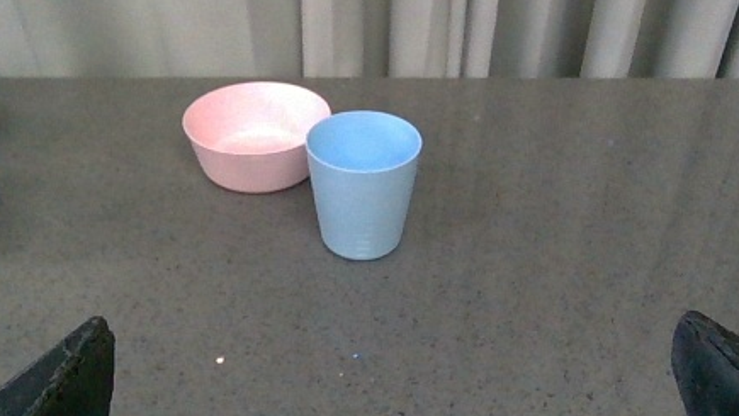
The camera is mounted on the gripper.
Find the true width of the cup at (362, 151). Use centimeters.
7 centimeters
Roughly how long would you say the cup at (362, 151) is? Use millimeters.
103 millimeters
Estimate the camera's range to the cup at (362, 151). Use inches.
19 inches
